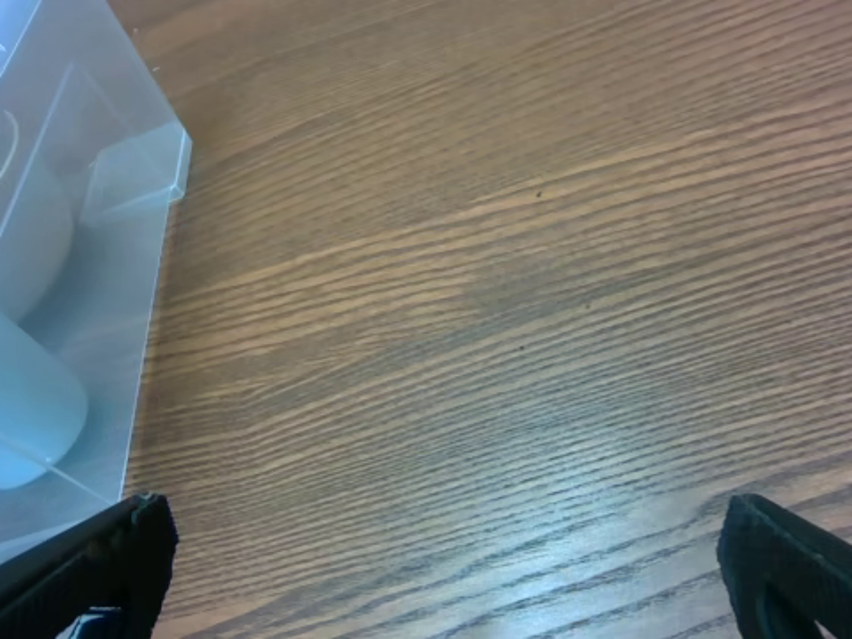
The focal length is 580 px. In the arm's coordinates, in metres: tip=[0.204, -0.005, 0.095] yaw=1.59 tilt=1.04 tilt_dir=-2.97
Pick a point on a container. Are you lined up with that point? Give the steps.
Container: pixel (31, 178)
Going straight down, the gripper lands at: (524, 614)
Error right in the image ≈ -0.178 m
Error up in the image ≈ 0.152 m
Image right, in the arm's axes = (cos(yaw), sin(yaw)) = (cos(1.59), sin(1.59)) = (-0.019, 1.000)
Image up, in the arm's axes = (-sin(yaw), cos(yaw)) = (-1.000, -0.019)
Move = error right × image right + error up × image up = -0.178 × (-0.019, 1.000) + 0.152 × (-1.000, -0.019) = (-0.149, -0.181) m
New position = tip + move = (0.204, -0.005) + (-0.149, -0.181) = (0.055, -0.186) m
Length of the move = √((-0.149)² + (-0.181)²) = 0.234 m
Lined up (within 0.02 m)? 0.234 ≥ 0.02, so no
